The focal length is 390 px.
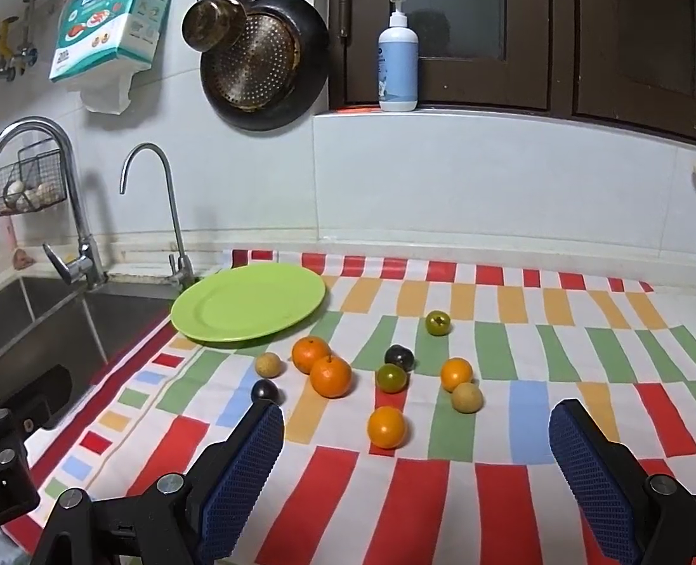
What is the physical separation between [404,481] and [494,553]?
8.9cm

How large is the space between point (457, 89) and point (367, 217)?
25.8 centimetres

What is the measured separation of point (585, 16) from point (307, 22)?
0.44 m

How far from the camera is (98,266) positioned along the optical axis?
2.306 feet

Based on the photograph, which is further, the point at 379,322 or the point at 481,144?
the point at 481,144

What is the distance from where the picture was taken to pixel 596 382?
334mm

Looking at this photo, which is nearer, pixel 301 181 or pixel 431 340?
pixel 431 340

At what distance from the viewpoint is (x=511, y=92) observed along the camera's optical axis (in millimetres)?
535

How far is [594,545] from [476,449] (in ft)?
0.41

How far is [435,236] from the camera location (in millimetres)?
602

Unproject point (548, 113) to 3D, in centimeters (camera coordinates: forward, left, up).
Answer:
(53.1, -31.3, 28.1)

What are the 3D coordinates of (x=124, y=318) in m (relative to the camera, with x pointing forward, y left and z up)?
(0.579, 0.380, -0.056)

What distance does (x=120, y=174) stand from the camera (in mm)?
701

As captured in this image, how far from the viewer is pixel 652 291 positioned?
483 mm

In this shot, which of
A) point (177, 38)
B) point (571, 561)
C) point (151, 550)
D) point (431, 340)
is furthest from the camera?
point (177, 38)

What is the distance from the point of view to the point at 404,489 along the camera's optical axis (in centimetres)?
25.8

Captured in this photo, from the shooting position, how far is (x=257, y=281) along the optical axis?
596mm

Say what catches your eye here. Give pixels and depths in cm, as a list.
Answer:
- empty green plate [249,302]: 54.3 cm
